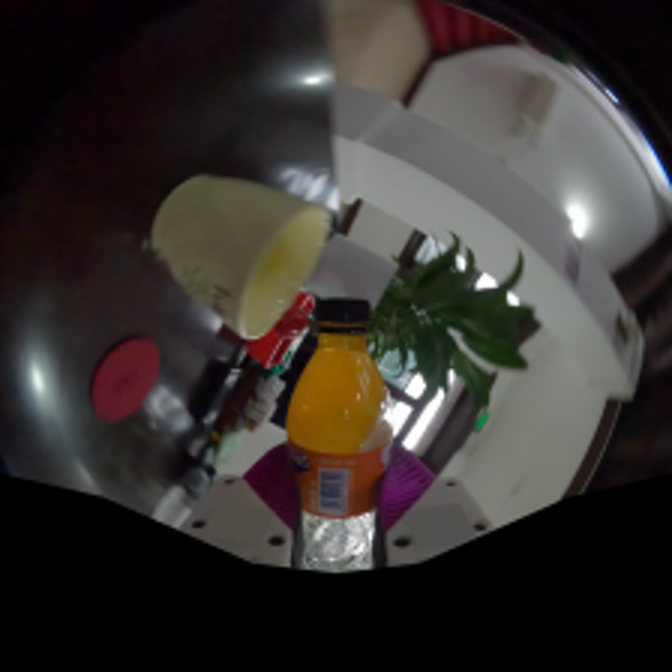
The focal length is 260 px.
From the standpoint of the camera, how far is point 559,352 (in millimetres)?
2460

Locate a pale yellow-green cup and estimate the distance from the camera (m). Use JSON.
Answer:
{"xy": [238, 241], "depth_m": 0.110}

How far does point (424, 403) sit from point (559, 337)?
2619mm

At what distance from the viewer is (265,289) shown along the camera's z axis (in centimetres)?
17.7

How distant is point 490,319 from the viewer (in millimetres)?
419

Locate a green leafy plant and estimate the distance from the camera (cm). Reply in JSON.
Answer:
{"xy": [457, 319], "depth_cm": 46.1}

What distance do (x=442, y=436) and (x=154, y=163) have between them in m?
4.289

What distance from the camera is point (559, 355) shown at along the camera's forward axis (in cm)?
243.7

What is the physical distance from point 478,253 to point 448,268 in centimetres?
86.7

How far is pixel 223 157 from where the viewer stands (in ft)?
0.481

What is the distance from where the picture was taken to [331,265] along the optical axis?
1.706 ft

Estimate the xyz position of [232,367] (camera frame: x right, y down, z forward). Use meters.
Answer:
(-0.167, 0.052, 0.390)

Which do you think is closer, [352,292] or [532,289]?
[352,292]

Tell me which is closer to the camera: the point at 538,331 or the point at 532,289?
the point at 532,289

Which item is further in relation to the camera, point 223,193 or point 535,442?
point 535,442

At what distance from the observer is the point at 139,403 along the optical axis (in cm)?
19.3

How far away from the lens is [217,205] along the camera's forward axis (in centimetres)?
11.5

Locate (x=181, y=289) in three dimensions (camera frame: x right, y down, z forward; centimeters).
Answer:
(-13.4, -3.9, 19.4)

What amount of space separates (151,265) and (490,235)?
50.67 inches
